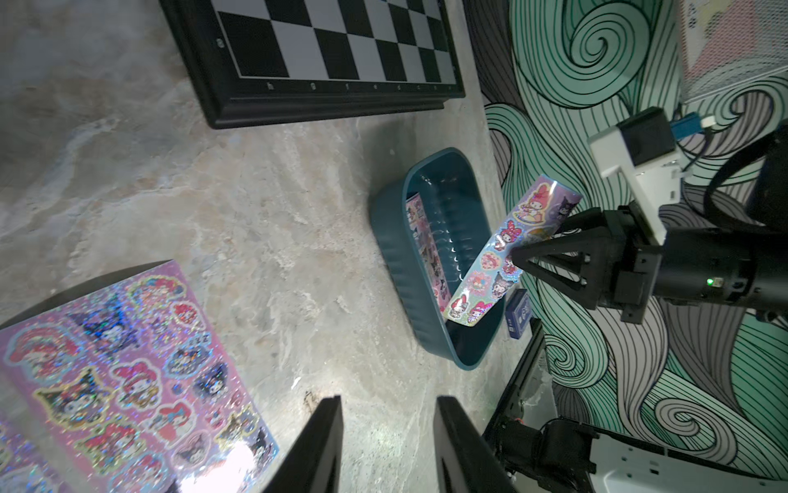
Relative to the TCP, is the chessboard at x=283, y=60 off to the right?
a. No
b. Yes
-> a
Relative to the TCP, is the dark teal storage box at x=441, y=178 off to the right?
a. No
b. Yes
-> b
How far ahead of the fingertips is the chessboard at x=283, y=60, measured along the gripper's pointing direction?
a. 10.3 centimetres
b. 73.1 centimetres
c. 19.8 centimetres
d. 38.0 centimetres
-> c
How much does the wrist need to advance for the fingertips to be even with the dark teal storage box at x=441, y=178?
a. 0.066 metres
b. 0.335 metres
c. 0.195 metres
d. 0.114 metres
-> b
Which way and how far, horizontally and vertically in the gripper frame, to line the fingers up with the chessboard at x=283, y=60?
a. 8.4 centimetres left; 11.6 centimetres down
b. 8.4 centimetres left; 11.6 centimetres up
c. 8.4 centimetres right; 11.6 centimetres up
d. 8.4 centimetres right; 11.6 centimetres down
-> b
